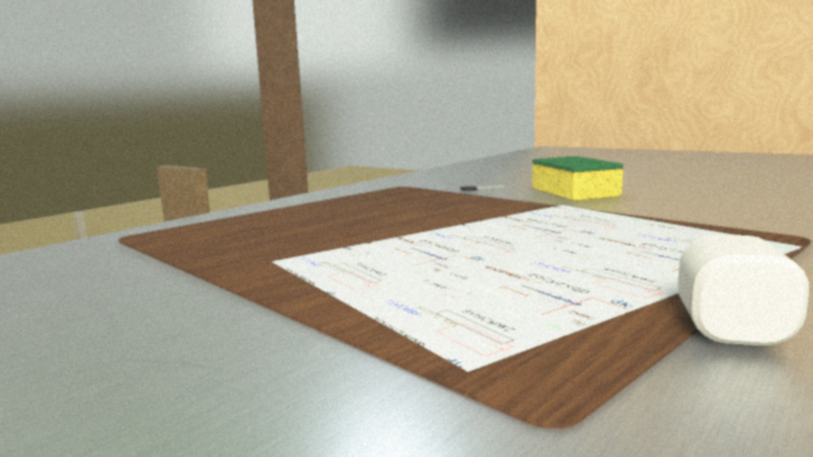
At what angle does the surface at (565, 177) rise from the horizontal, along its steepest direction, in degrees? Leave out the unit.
88
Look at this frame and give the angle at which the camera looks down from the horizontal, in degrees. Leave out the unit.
13
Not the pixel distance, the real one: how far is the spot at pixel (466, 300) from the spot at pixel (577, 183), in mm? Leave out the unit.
321
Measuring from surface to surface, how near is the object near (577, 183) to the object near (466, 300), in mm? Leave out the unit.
37
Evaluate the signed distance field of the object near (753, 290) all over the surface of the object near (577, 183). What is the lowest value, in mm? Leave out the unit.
297
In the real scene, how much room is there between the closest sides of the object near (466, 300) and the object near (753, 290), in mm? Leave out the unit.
11
